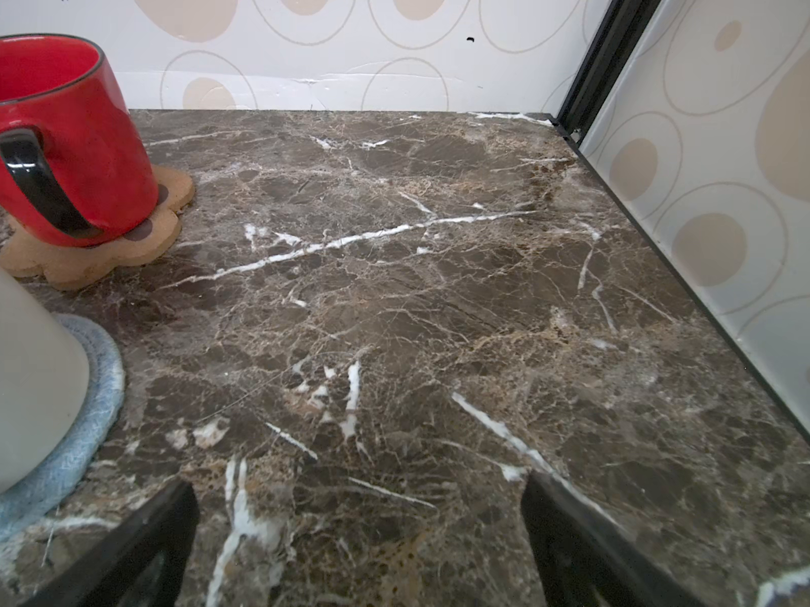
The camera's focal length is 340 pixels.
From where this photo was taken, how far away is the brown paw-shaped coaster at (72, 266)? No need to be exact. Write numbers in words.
eight inches
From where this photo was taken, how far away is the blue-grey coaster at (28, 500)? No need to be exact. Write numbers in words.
six inches
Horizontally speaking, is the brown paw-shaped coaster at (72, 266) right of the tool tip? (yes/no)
no
